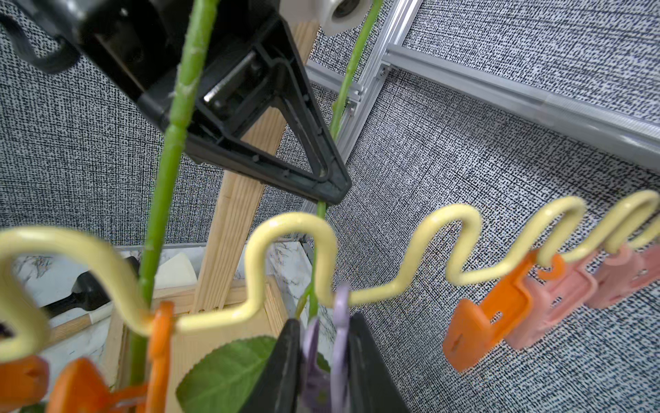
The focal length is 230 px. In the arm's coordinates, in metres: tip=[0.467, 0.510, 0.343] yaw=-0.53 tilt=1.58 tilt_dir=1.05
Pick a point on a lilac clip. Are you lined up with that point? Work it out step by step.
Lilac clip: pixel (340, 316)
Going straight down, the gripper lands at: (323, 332)
Error right in the picture ≈ -0.002 m
Error up in the picture ≈ -0.008 m, after correcting for the viewing angle (in raw pixels, the point is above the landing spot)
Picture right, in the arm's axes = (cos(yaw), sin(yaw)) = (cos(-0.53), sin(-0.53)) = (0.863, -0.506)
Picture up, in the arm's axes = (-sin(yaw), cos(yaw)) = (0.506, 0.863)
Move = error right · picture right + error up · picture up = -0.002 · (0.863, -0.506) + (-0.008) · (0.506, 0.863) = (-0.006, -0.006) m
Goal = tip + move = (0.467, 0.510) + (-0.006, -0.006) = (0.461, 0.504) m
Length of the move = √((-0.006)² + (-0.006)²) = 0.008 m
Lined up (within 0.02 m)? 0.008 < 0.02, so yes
